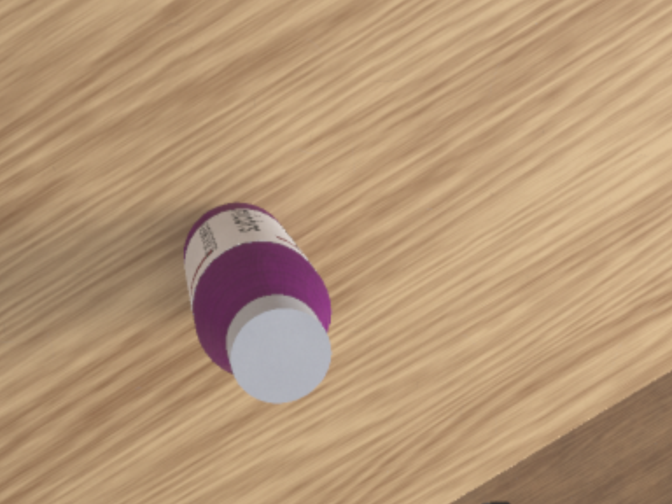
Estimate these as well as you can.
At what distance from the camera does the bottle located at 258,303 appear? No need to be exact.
23 cm
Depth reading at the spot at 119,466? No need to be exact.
35 cm
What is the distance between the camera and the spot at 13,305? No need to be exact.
32 cm
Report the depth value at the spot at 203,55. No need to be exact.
31 cm
